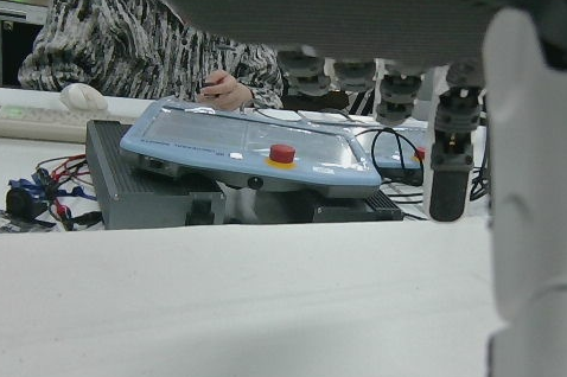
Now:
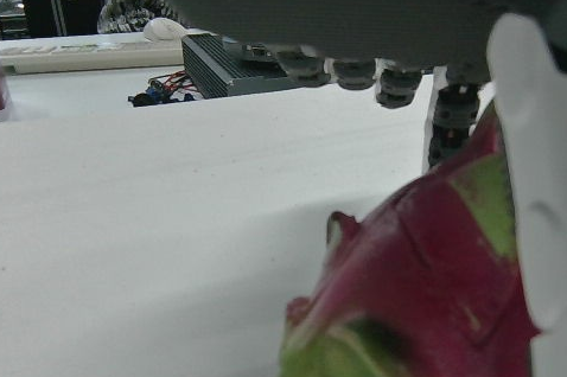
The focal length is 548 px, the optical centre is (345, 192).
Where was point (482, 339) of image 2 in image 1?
out of view
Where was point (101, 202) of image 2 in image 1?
out of view
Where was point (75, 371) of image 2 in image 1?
out of view
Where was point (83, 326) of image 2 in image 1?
out of view
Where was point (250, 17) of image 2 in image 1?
on the gripper
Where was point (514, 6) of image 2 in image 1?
on the gripper
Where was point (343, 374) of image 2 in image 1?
out of view
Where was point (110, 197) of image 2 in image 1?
out of view
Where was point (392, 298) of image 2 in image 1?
out of view
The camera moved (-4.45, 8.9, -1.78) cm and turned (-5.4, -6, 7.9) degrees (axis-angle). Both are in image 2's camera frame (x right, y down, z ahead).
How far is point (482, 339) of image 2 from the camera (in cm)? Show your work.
In image 1: out of view, so can't triangulate
Depth by eye ≈ 9.1 cm
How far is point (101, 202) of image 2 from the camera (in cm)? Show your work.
In image 1: out of view, so can't triangulate
Depth by eye ≈ 29.0 cm
